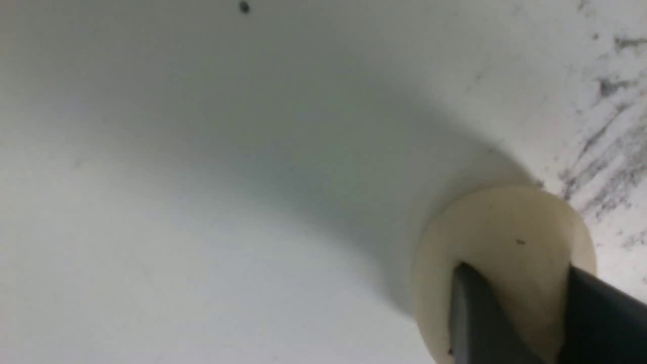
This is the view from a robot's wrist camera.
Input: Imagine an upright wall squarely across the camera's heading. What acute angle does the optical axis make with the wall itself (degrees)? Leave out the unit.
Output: 18
